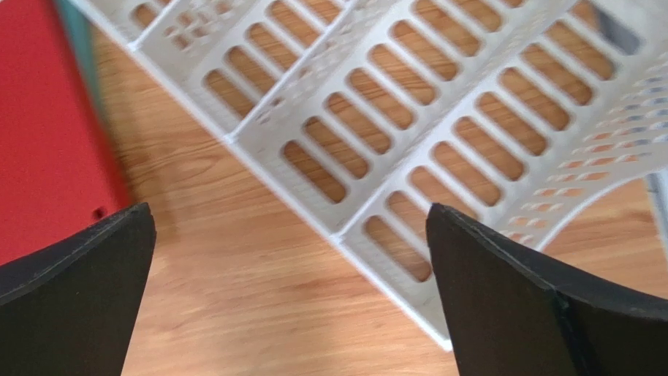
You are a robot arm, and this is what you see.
How far from the camera would you say the point at column 232, row 235 is?
34.6cm.
How far from the camera would you say the point at column 153, row 204 is?
34.8cm.
is the point at column 357, row 314 further away than 17cm from cam
Write 1 for yes and 0 for no.
1
